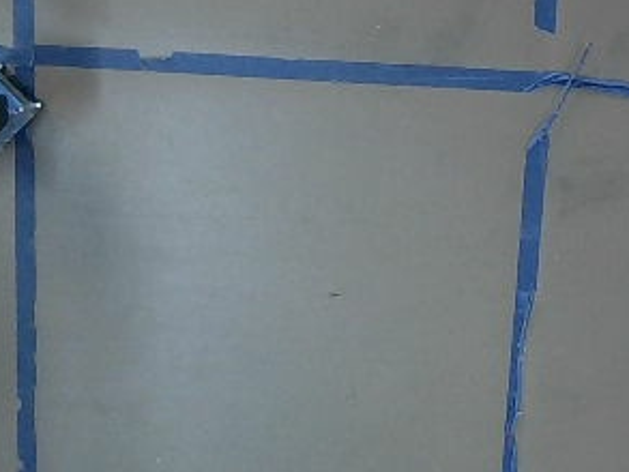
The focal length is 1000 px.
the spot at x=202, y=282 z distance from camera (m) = 0.498
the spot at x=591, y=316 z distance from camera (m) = 0.469
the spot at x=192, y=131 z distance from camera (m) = 0.481
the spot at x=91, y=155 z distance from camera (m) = 0.492
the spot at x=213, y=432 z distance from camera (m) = 0.515
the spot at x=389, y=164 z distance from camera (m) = 0.469
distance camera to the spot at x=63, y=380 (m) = 0.522
